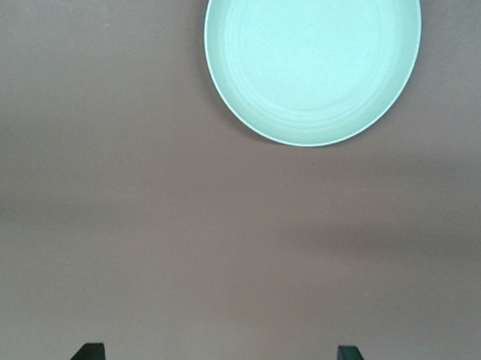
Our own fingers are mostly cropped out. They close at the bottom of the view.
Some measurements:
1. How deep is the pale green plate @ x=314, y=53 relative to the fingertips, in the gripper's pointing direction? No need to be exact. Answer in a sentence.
For the fingertips to be even with the pale green plate @ x=314, y=53, the arm must advance 29 centimetres.
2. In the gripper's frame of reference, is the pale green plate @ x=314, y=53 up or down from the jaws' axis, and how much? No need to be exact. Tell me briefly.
You'd move 20 centimetres up.
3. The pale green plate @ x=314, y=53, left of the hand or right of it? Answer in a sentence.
Relative to my fingers, the pale green plate @ x=314, y=53 is on my right.
